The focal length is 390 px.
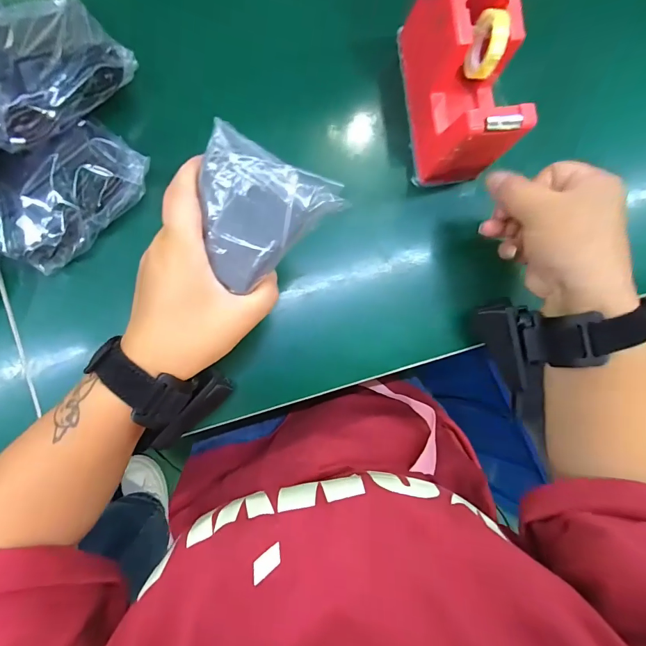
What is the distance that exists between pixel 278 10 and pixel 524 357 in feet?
1.392

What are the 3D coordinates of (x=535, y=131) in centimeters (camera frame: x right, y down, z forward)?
(52.9, -48.0, 109.8)

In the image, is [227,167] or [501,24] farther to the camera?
[501,24]

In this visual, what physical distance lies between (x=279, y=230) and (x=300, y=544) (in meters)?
0.176

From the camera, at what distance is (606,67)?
3.073 feet

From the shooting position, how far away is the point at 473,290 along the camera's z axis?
38.9 cm

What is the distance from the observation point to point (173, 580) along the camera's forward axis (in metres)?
0.199

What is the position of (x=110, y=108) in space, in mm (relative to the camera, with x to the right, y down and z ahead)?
(-172, -170, 302)

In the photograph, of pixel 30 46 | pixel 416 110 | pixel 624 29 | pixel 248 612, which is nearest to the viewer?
pixel 248 612

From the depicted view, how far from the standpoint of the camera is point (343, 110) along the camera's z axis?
0.474 meters

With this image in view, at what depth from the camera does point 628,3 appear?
2.890 ft

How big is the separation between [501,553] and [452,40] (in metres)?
0.314

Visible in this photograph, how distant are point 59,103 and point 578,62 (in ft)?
3.648

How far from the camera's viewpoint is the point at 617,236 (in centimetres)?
27.2

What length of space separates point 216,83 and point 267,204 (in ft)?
1.010

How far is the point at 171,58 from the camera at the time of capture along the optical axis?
1.288 feet

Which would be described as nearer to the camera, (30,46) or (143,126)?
(30,46)

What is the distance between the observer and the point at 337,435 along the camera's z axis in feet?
1.266

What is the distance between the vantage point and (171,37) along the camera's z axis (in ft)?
1.270

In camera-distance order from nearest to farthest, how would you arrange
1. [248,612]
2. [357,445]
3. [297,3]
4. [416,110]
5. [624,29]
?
[248,612] → [416,110] → [357,445] → [297,3] → [624,29]

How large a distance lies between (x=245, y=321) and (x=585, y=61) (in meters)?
1.102

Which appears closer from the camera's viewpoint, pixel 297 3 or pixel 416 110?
pixel 416 110

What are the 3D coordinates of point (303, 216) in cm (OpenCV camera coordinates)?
(-1.2, -5.5, 20.9)
